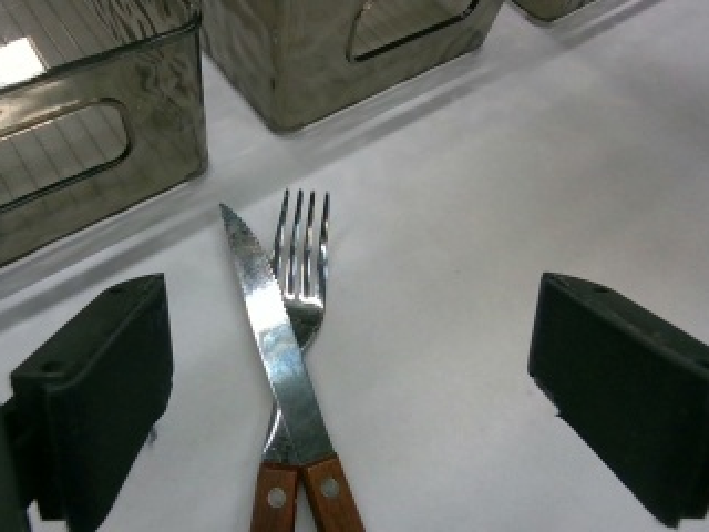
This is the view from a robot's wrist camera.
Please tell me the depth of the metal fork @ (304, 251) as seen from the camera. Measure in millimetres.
I'd estimate 204 mm.

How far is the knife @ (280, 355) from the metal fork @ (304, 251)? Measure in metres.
Somewhere around 0.049 m.

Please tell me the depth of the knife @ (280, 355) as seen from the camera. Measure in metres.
The camera is 0.174 m from the knife @ (280, 355).

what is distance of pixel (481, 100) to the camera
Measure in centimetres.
It's about 27.0 cm away.

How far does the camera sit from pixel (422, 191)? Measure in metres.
It's about 0.232 m away.

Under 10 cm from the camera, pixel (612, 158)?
No

